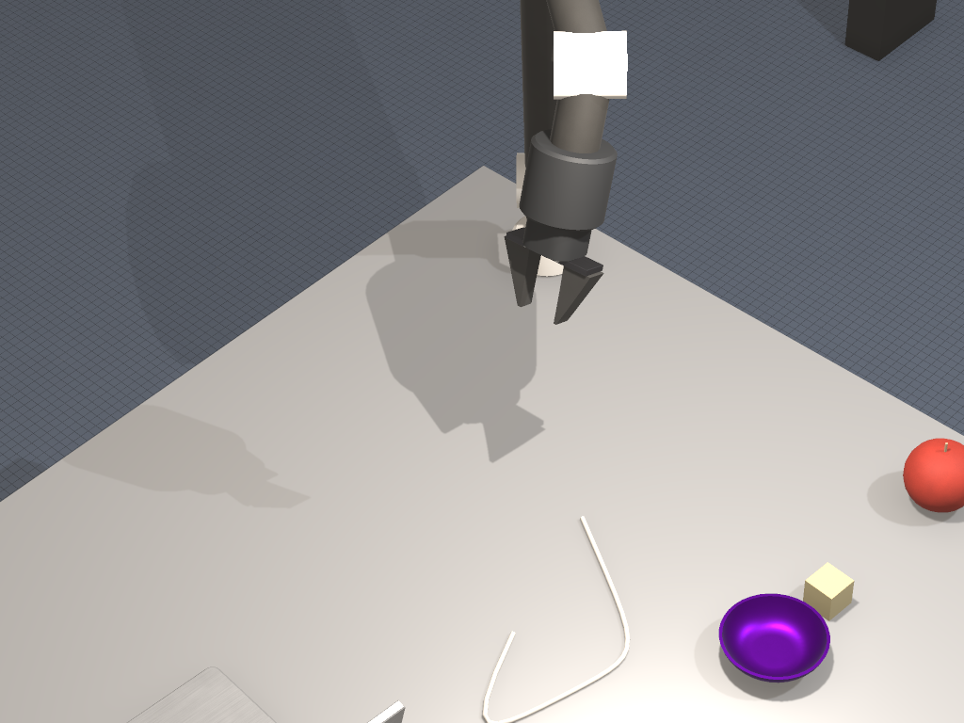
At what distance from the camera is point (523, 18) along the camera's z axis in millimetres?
2085

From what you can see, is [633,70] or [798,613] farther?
[633,70]

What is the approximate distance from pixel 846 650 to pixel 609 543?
0.241 metres

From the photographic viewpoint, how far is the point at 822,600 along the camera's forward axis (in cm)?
201.5

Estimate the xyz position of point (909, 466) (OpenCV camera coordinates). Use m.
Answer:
(0.393, 0.096, 2.093)

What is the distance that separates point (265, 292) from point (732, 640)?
1597mm

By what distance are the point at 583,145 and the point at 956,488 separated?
49.0cm

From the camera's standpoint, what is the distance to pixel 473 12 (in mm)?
3973

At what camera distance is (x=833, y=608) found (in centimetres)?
201.7

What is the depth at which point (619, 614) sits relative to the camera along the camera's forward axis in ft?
6.670

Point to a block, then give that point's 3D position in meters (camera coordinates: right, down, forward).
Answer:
(828, 591), at (0.306, 0.203, 2.009)

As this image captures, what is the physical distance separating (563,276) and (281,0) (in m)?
2.190

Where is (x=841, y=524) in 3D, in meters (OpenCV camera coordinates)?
(0.332, 0.151, 2.107)

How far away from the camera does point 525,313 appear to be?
2.329 meters

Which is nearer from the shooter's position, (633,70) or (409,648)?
(409,648)

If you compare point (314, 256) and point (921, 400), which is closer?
point (921, 400)

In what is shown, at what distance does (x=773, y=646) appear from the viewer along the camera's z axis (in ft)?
6.563

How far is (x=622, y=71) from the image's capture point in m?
1.855
